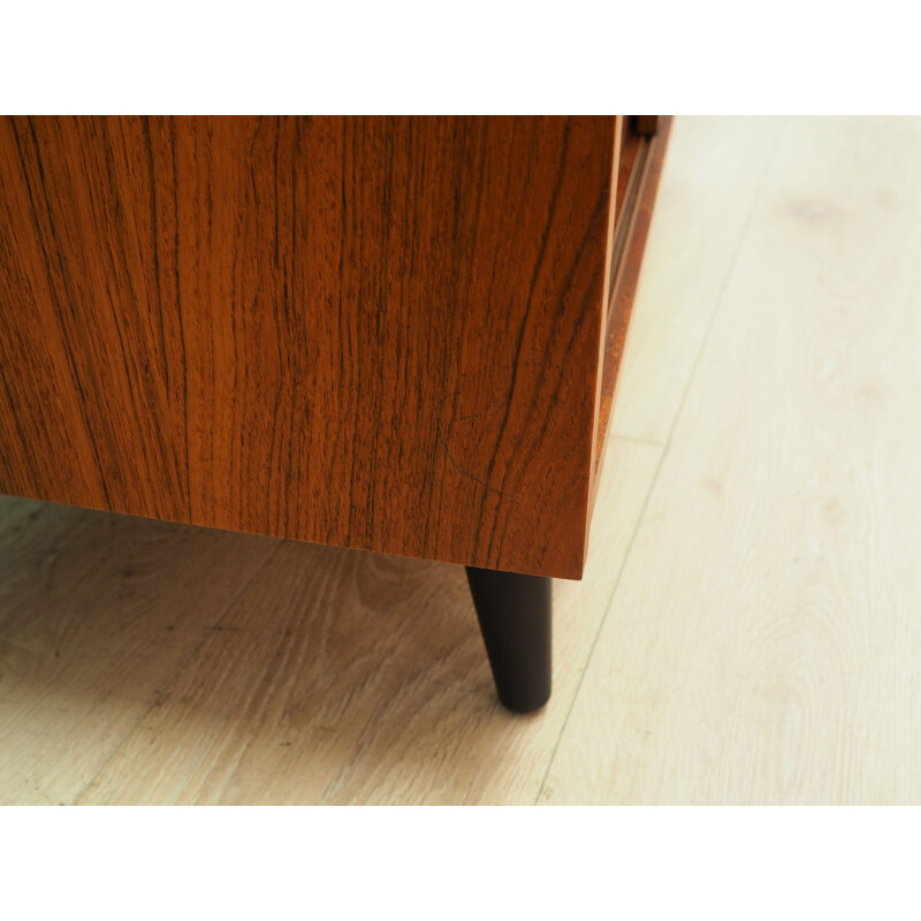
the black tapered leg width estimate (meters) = 0.04
